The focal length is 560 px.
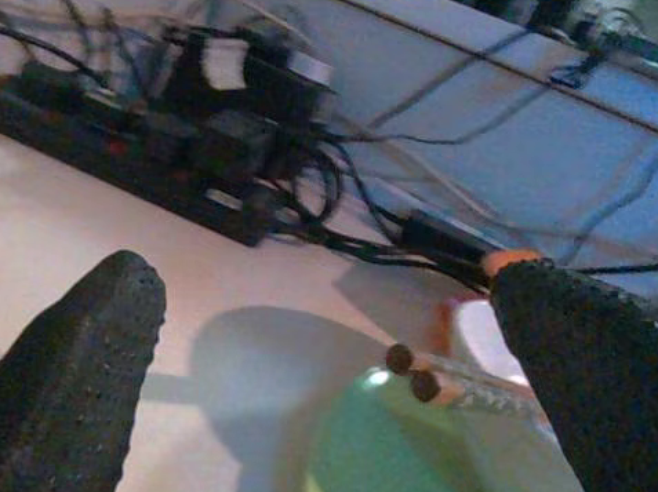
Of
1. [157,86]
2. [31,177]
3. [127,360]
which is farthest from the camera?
[157,86]

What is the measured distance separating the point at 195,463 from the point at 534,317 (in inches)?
6.07

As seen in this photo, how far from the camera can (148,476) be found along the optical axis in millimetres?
190

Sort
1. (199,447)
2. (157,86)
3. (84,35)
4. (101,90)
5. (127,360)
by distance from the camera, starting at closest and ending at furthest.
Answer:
(127,360) < (199,447) < (101,90) < (84,35) < (157,86)

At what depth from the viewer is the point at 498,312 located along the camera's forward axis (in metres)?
0.104

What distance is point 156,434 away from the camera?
0.681 feet

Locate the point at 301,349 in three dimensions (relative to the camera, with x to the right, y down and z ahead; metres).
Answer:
(-0.016, 0.058, 0.310)

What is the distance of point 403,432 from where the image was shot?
25.3cm

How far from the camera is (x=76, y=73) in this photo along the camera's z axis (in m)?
0.442

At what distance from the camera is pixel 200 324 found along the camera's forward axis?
290mm

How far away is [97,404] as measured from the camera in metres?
0.071

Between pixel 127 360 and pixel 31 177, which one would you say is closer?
pixel 127 360

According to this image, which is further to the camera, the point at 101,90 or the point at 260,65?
the point at 260,65

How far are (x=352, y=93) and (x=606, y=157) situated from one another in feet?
0.899

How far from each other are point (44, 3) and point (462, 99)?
41.9 cm

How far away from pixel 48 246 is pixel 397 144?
0.422 meters

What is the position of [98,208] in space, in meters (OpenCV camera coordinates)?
(-0.157, -0.025, 0.367)

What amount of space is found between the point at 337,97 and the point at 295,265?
0.970 feet

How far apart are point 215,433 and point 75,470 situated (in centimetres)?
16.3

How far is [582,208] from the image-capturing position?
1.860ft

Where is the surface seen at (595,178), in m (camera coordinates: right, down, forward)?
(0.259, -0.066, 0.559)

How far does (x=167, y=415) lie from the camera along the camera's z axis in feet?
0.719

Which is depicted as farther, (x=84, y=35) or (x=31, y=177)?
(x=84, y=35)
